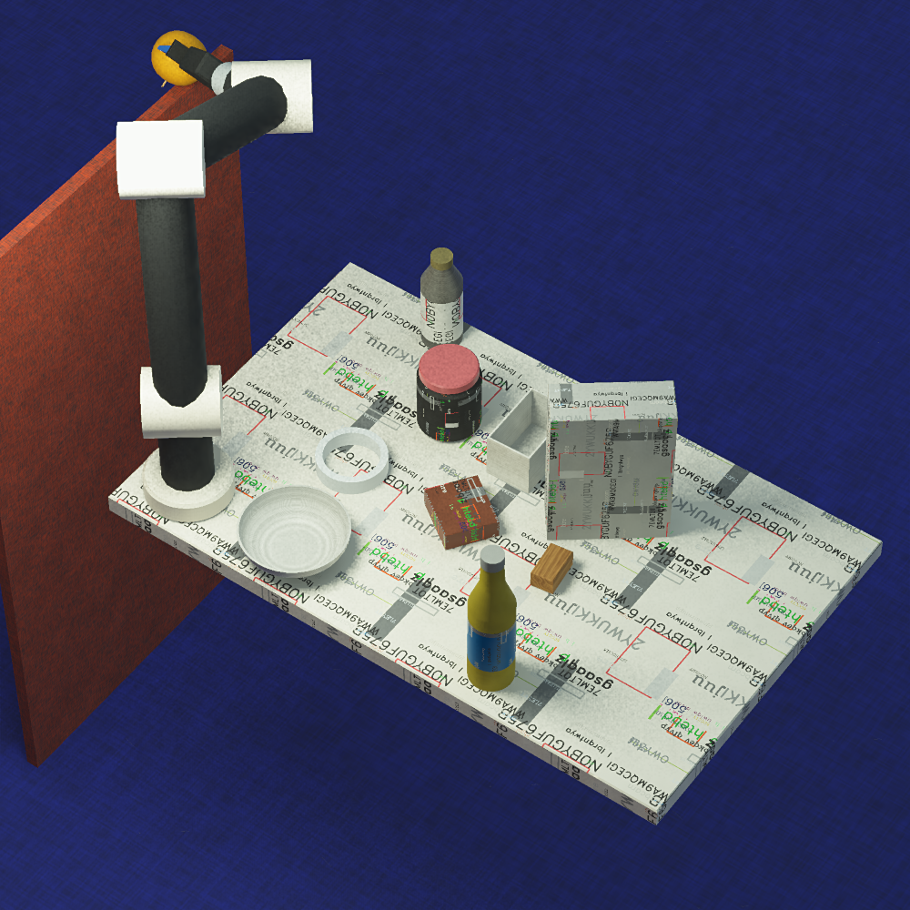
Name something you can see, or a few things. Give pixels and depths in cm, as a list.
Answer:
- bottle (441, 300): 468.1 cm

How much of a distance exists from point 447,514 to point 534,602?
0.546 ft

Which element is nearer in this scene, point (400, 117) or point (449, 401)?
point (449, 401)

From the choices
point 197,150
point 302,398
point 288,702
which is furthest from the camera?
point 288,702

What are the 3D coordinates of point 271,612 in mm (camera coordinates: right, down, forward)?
(-280, 241, 5409)

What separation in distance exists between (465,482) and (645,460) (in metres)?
0.27

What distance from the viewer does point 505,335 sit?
227.95 inches

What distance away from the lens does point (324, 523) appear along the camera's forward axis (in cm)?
454.4

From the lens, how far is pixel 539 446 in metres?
4.55

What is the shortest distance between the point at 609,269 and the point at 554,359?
0.736 ft

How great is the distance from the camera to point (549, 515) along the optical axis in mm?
4501

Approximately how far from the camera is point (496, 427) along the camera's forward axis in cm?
457.4

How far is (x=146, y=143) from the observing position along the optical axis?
4.11 metres

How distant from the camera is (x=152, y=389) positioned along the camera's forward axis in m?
4.43

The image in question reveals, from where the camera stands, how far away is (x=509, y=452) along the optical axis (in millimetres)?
4556

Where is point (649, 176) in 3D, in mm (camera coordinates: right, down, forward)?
(331, -475, 6034)

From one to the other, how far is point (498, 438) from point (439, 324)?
0.695ft

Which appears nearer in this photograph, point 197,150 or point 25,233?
point 197,150
